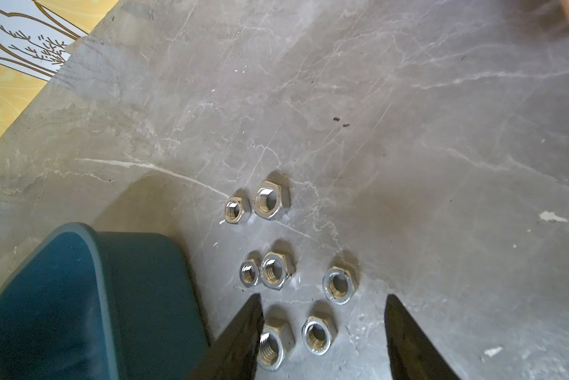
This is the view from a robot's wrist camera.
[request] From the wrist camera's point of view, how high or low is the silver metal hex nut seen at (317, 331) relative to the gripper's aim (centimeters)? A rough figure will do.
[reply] down by 6
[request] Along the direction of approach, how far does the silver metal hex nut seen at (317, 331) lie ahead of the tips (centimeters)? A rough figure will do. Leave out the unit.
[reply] 3
